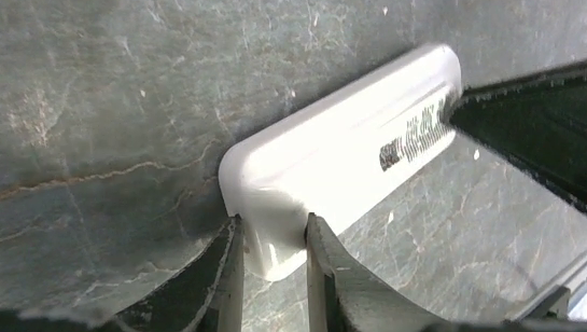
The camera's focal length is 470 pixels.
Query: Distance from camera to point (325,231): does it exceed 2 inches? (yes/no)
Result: Yes
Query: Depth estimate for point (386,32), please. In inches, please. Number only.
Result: 7.8
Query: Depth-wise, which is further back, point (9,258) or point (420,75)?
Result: point (420,75)
